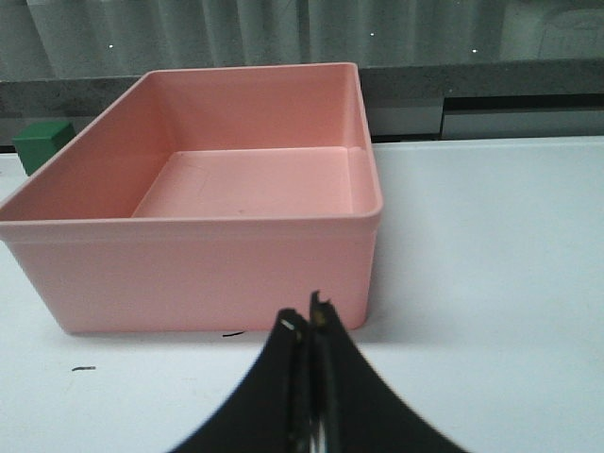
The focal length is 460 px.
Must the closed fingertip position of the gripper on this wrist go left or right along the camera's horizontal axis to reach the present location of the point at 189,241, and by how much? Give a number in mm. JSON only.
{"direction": "left", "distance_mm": 68}

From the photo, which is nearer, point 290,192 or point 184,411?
point 184,411

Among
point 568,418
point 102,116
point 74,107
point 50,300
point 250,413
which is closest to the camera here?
point 250,413

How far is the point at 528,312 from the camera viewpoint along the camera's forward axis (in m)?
0.328

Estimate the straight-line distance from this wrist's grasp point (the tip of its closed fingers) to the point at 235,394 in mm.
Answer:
42

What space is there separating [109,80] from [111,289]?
33.7 cm

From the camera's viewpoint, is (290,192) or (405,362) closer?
(405,362)

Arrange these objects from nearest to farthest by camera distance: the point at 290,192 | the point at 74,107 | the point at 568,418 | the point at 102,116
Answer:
the point at 568,418
the point at 102,116
the point at 290,192
the point at 74,107

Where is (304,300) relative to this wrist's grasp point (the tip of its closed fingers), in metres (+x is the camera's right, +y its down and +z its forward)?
(0.001, 0.023, 0.185)

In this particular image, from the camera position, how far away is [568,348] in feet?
0.984

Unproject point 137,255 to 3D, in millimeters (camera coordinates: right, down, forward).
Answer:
(-98, 24, 284)

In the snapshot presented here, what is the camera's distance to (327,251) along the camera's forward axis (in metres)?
0.275

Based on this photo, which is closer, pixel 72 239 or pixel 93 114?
pixel 72 239

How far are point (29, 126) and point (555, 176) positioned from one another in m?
0.588

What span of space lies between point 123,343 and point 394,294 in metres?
0.197

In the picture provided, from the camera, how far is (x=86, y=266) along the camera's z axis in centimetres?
29.1

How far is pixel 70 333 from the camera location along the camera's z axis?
1.096ft

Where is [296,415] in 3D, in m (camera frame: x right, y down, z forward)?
(0.000, 0.032, 0.074)

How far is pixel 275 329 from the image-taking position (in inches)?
3.94

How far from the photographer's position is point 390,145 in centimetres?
56.8

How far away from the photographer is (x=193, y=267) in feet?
0.946

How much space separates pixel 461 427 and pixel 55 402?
24.1cm

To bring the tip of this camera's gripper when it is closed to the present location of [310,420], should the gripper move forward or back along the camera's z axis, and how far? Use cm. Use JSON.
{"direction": "back", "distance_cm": 1.8}

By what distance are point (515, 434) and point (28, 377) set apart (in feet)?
0.975

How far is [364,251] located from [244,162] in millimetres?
298

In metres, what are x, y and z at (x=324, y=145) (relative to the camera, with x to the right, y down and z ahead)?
(0.031, -0.085, 0.565)

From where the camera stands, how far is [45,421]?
277 mm
